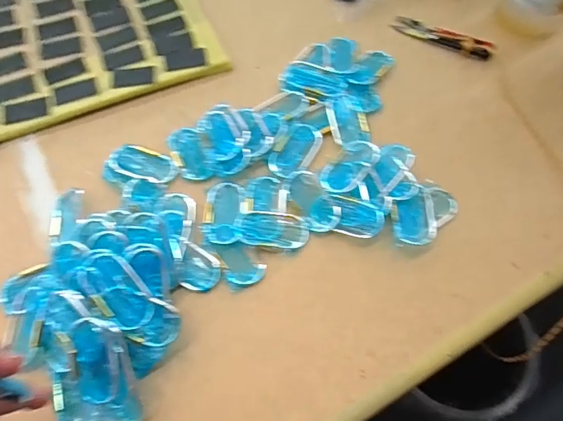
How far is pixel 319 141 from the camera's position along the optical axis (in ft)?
1.320

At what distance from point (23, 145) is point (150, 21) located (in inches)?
7.12

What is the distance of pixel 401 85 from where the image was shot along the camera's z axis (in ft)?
1.444

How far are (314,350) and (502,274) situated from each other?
161 millimetres

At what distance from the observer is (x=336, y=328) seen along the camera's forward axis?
13.13 inches

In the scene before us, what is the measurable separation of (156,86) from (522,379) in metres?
0.773

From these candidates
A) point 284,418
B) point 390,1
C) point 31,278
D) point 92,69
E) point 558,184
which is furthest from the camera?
point 390,1

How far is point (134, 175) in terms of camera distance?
386mm

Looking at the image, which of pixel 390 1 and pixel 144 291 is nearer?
pixel 144 291

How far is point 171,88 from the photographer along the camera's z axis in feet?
1.418

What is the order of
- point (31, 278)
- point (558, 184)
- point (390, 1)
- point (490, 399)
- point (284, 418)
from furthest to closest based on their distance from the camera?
1. point (490, 399)
2. point (390, 1)
3. point (558, 184)
4. point (31, 278)
5. point (284, 418)

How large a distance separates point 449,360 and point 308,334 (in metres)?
0.106

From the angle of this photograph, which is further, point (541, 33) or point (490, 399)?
point (490, 399)

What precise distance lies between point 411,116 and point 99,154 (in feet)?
0.959

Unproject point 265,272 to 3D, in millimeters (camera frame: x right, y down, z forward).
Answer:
(-13, 50, 353)

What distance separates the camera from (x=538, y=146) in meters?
0.404

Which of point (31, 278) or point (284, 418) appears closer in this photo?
point (284, 418)

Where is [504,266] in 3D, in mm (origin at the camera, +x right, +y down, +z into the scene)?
(177, 44, 351)

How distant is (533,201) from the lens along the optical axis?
14.76 inches

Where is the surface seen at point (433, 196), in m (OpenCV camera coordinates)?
(0.127, -0.012, 0.371)

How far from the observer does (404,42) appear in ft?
1.517

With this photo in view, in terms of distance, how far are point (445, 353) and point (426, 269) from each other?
0.215 feet

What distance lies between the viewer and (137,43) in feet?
1.474
